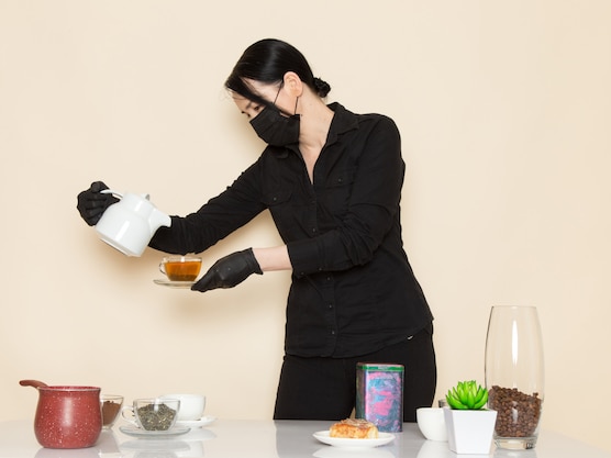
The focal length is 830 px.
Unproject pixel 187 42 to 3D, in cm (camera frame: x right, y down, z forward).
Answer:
(-37, -59, 260)

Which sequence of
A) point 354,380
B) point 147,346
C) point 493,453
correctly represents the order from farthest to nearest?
point 147,346 → point 354,380 → point 493,453

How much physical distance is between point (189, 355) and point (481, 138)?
114 centimetres

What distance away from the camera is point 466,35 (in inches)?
103

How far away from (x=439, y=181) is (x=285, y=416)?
2.97ft

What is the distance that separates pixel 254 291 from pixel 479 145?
84cm

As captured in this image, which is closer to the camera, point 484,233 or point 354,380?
point 354,380

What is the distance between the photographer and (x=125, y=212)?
214 cm

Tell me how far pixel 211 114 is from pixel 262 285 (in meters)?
0.56

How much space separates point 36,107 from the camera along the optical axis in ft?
8.45

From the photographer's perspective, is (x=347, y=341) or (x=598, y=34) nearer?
(x=347, y=341)

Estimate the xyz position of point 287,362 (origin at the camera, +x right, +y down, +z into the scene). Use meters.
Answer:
(-0.05, 0.36, 2.23)

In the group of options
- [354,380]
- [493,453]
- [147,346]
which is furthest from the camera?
[147,346]

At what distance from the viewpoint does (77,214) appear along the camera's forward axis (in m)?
2.56

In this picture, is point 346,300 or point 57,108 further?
point 57,108

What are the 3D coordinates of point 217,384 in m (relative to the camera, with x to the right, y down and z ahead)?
(-0.27, 0.48, 2.55)

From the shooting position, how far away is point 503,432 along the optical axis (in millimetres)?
1519

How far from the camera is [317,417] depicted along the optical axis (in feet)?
6.97

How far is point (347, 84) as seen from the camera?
2.61 metres

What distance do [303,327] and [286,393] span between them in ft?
0.59

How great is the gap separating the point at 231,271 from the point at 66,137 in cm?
86

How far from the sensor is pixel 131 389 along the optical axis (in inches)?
99.8

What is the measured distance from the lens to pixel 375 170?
2.10m
